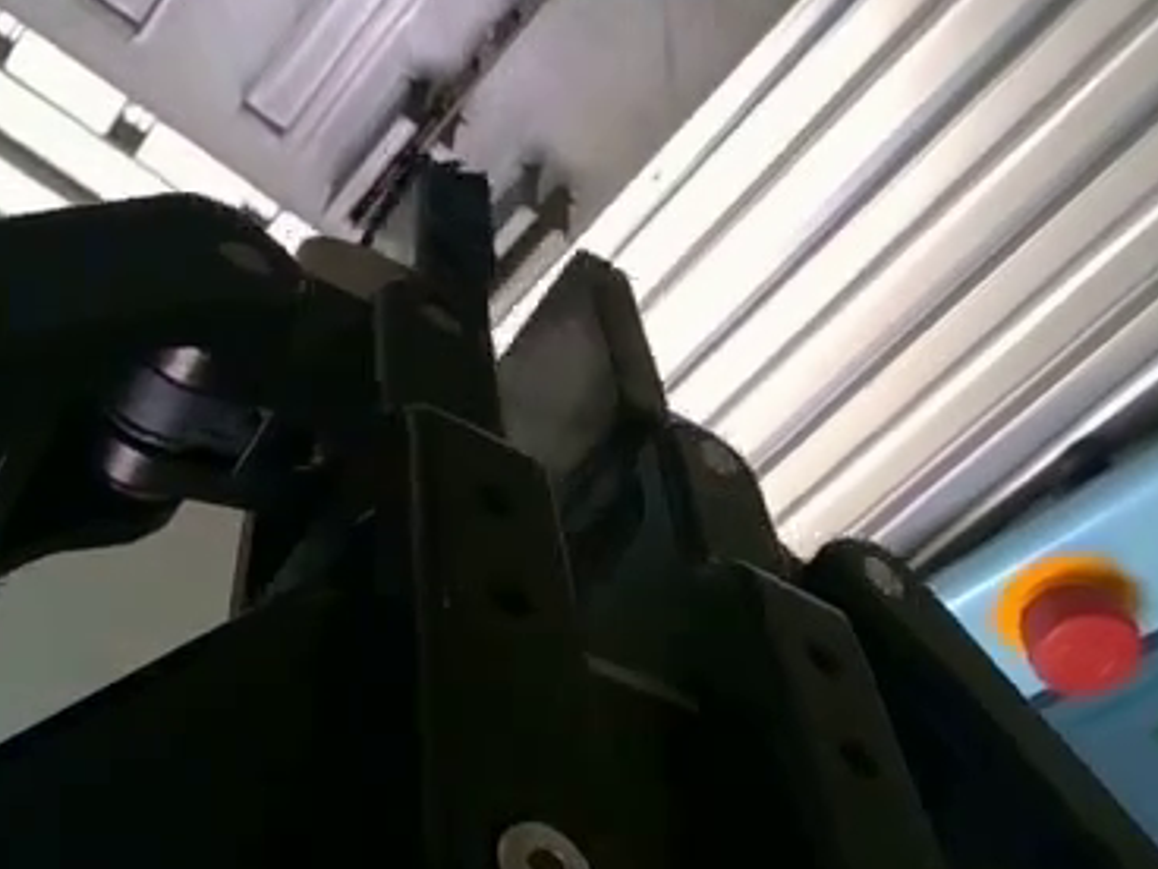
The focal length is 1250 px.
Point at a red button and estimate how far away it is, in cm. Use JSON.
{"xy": [1080, 637], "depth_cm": 32.2}
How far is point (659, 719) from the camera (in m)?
0.088
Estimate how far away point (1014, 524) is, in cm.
34.3
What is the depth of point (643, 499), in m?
0.118
